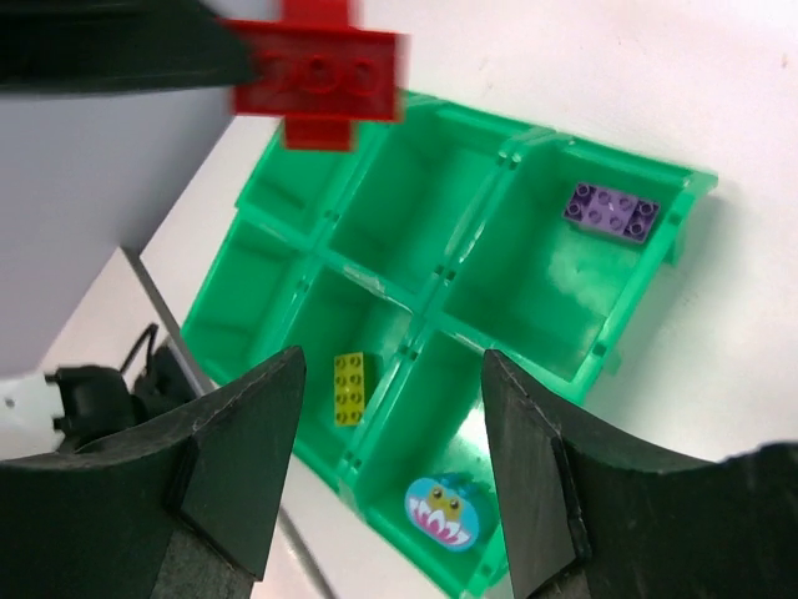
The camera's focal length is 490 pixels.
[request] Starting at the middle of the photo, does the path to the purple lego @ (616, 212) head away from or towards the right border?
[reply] Towards.
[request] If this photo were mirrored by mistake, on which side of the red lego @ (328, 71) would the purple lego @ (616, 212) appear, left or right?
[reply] Left.
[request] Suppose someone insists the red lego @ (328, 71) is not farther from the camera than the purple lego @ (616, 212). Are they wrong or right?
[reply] Right.
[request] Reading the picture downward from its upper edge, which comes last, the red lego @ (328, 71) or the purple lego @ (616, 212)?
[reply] The purple lego.
